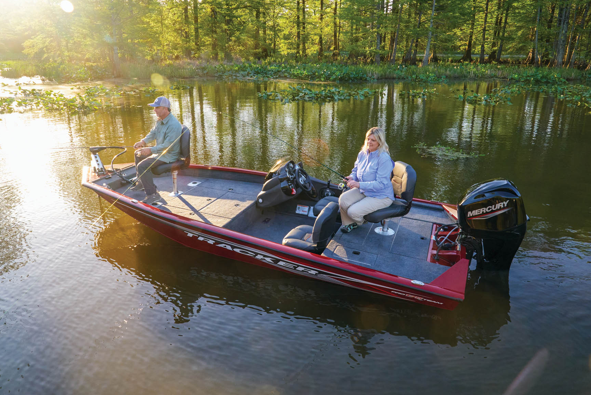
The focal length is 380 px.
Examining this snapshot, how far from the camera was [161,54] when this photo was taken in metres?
38.2

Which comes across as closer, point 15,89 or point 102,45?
point 15,89

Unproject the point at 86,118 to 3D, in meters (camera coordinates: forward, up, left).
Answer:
(14.46, 2.99, 7.94)

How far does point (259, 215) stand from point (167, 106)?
2308 mm

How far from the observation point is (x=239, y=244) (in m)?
4.90

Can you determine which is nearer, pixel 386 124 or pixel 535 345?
pixel 535 345

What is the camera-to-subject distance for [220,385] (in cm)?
354

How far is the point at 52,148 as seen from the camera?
1060 cm

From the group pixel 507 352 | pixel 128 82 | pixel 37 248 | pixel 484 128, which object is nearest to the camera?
pixel 507 352

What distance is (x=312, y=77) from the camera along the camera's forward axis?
26440 mm

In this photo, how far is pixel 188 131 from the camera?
256 inches

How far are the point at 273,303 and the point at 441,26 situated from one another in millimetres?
39463

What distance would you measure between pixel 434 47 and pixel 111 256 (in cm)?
4100

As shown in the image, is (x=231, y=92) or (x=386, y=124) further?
(x=231, y=92)

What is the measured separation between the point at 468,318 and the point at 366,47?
33.4 metres

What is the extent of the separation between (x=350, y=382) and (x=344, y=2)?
36151 mm

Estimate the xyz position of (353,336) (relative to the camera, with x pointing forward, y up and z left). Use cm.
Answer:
(421, -153, -65)

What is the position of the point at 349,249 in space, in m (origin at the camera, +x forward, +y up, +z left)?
(4.86, -0.67, -0.69)

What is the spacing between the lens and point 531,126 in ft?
43.5

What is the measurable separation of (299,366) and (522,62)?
40611 mm

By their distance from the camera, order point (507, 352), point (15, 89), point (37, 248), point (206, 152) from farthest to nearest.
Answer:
1. point (15, 89)
2. point (206, 152)
3. point (37, 248)
4. point (507, 352)

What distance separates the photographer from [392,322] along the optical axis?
4.40m

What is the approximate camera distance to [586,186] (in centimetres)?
792
